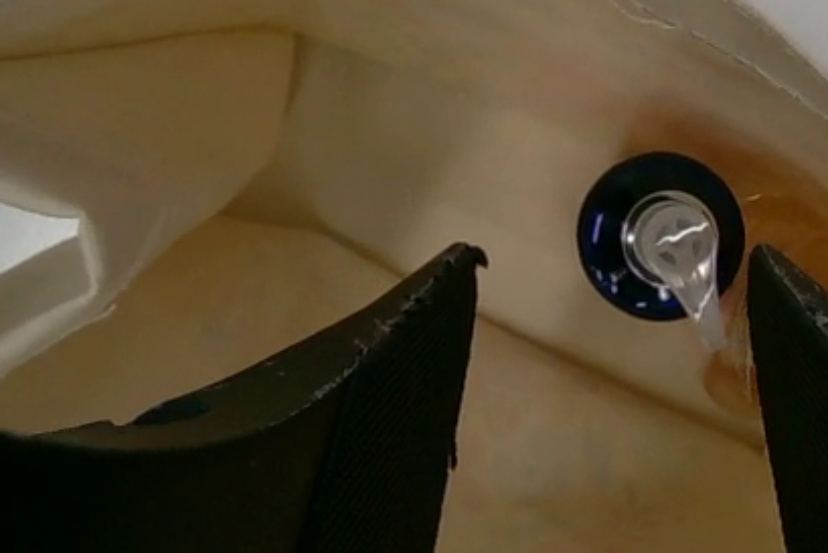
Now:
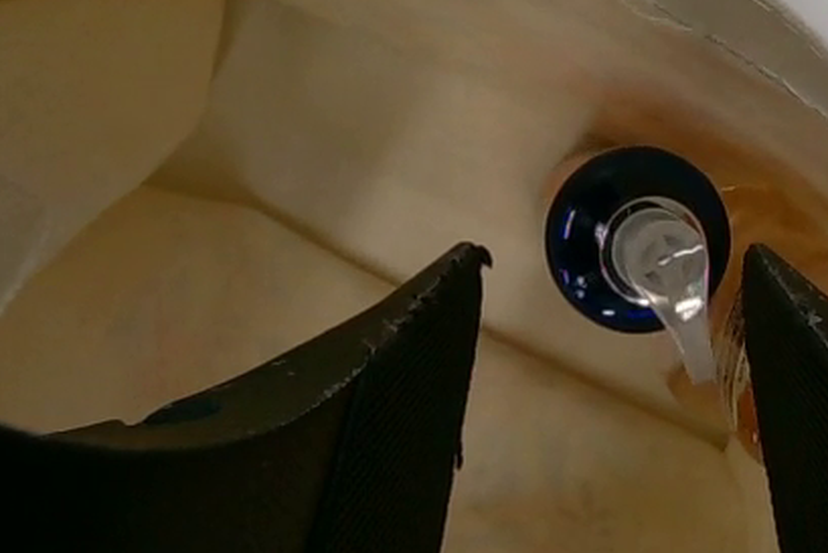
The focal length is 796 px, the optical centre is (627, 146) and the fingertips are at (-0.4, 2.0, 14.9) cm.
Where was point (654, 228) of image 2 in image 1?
[665, 214]
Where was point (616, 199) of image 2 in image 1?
[635, 198]
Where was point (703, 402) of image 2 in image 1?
[740, 403]
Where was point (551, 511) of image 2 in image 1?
[596, 505]
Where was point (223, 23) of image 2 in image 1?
[293, 68]
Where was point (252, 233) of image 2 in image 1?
[321, 257]
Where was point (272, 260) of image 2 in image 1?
[339, 280]
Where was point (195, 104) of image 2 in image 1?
[270, 138]
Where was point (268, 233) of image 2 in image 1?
[335, 256]
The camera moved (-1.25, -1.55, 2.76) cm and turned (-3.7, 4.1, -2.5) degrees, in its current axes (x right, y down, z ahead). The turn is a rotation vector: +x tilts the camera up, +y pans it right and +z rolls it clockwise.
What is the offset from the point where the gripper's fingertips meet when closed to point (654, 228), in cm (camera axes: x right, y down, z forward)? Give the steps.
In image 1: (665, 214)
Lens distortion: small
Corrected for the turn = (665, 214) rotated by (3.7, -4.1, 2.5) degrees = (606, 163)
Parallax in y = 163 - 228 = -65 px
Pixels from centre = 163 - 146 = 17 px
Depth = (focal length × move down - pixels from centre × move ahead) / parallax = (796 × (-1.55) - 17 × 2.76) / (-65) = (-1233.8 - 46.92) / (-65) = -1280.72 / (-65) = 19.7 cm
Right of the camera = (x - centre x) × depth / focal length = (654 - 627) × 19.7 / 796 = 0.7 cm
Down from the camera = (y - centre y) × depth / focal length = (228 - 146) × 19.7 / 796 = 2.0 cm
From the fingertips = (right, down, depth) - fingertips = (0.7, 2.0, 19.7) - (-0.4, 2.0, 14.9) = (1.1, 0.0, 4.8) cm
Between the fingers? no
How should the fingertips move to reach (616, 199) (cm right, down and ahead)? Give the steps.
In image 1: (635, 198)
Lens distortion: small
Corrected for the turn = (635, 198) rotated by (3.7, -4.1, 2.5) degrees = (577, 146)
Parallax in y = 146 - 199 = -53 px
Pixels from centre = 146 - 146 = 0 px
Depth = (focal length × move down - pixels from centre × move ahead) / parallax = (796 × (-1.55) - 0 × 2.76) / (-53) = (-1233.8 - 0) / (-53) = -1233.8 / (-53) = 23.3 cm
Right of the camera = (x - centre x) × depth / focal length = (616 - 627) × 23.3 / 796 = -0.3 cm
Down from the camera = (y - centre y) × depth / focal length = (199 - 146) × 23.3 / 796 = 1.6 cm
From the fingertips = (right, down, depth) - fingertips = (-0.3, 1.6, 23.3) - (-0.4, 2.0, 14.9) = (0.1, -0.4, 8.4) cm
Between the fingers? no
